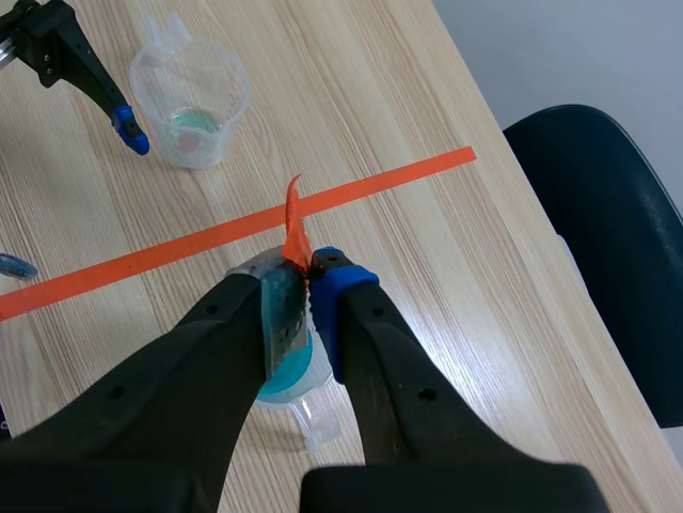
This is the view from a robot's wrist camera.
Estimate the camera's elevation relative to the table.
About 40.0 centimetres.
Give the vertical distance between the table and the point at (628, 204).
About 5.9 centimetres.
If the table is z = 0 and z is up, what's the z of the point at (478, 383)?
About 0.0 centimetres.
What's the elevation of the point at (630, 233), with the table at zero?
About 4.6 centimetres.
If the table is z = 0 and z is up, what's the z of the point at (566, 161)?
About 2.8 centimetres.
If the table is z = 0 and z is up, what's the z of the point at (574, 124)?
About 5.4 centimetres.
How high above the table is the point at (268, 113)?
About 0.0 centimetres.
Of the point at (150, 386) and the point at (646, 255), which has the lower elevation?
The point at (646, 255).
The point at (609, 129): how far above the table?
About 7.7 centimetres.
